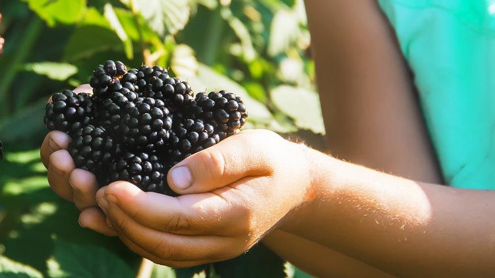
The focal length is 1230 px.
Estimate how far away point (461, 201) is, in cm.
63.9
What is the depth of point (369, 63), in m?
0.726
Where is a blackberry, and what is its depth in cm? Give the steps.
Location: (190, 138)
Edge pixels: (167, 148), (214, 128)
Apparent size = sqrt((214 - 167)^2 + (148 - 128)^2) = 51 px
True size: about 2.3 cm
Distance from the camera = focal length * true size / apparent size = 1230 * 2.3 / 51 = 55.5 cm
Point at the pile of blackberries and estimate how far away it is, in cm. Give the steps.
Location: (140, 124)
Edge pixels: (45, 125), (246, 116)
Apparent size = sqrt((246 - 45)^2 + (125 - 116)^2) = 201 px
True size: about 9.0 cm
Distance from the camera = focal length * true size / apparent size = 1230 * 9.0 / 201 = 55.1 cm
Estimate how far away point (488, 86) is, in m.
0.725
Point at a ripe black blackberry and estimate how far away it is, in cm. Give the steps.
Location: (221, 111)
Edge pixels: (195, 98), (244, 123)
Apparent size = sqrt((244 - 195)^2 + (123 - 98)^2) = 55 px
True size: about 2.5 cm
Distance from the camera = focal length * true size / apparent size = 1230 * 2.5 / 55 = 55.9 cm
